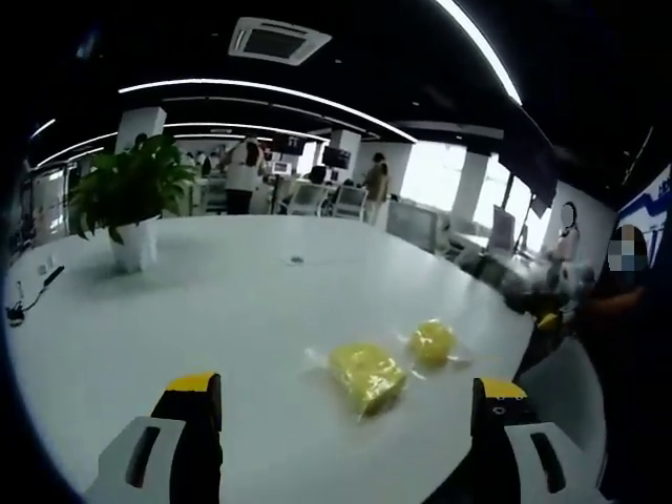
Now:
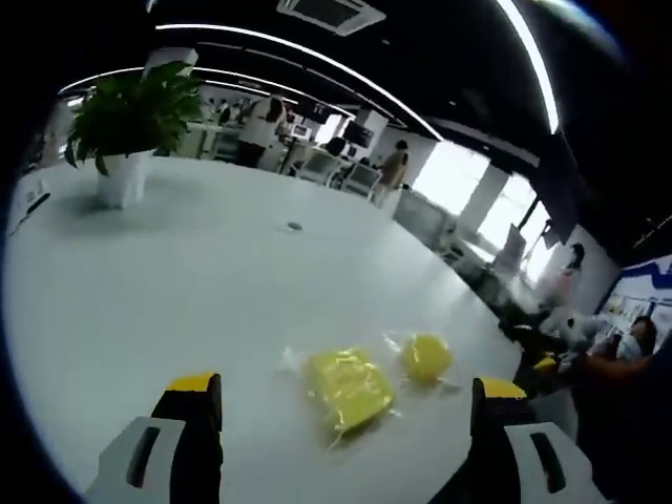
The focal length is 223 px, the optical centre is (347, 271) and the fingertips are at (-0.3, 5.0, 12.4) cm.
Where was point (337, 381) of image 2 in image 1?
[353, 367]
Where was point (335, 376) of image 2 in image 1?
[351, 364]
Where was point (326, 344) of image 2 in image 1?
[341, 346]
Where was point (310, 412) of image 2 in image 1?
[334, 399]
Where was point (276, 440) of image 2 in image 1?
[309, 425]
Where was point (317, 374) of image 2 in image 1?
[337, 366]
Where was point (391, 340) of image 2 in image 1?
[399, 334]
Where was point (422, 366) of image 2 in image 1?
[431, 349]
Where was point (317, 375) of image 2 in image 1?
[336, 365]
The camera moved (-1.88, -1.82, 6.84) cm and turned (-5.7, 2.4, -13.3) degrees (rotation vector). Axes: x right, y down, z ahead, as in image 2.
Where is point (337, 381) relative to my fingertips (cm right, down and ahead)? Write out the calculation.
In image 1: (353, 367)
Lens distortion: small
Corrected for the turn = (353, 367) rotated by (5.7, -2.4, 13.3) degrees = (325, 340)
Shift in y = 340 - 381 = -41 px
Pixels from centre = 340 - 271 = 69 px
Depth = (focal length * move down - pixels from centre * move ahead) / shift = (223 * (-1.82) - 69 * 6.84) / (-41) = (-405.86 - 471.96) / (-41) = -877.82 / (-41) = 21.4 cm
Right of the camera ~ -1.0 cm
Down from the camera ~ 11.6 cm
From the fingertips = (right, down, depth) - fingertips = (-1.0, 11.6, 21.4) - (-0.3, 5.0, 12.4) = (-0.7, 6.6, 9.0) cm
Between the fingers? no
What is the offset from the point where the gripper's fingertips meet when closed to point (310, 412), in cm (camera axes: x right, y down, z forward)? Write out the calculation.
In image 1: (334, 399)
Lens distortion: too large to triangulate
Depth by eye ~ 20.0 cm
Right of the camera ~ -3.9 cm
Down from the camera ~ 14.9 cm
From the fingertips = (right, down, depth) - fingertips = (-3.9, 14.9, 20.0) - (-0.3, 5.0, 12.4) = (-3.6, 9.9, 7.6) cm
Between the fingers? no
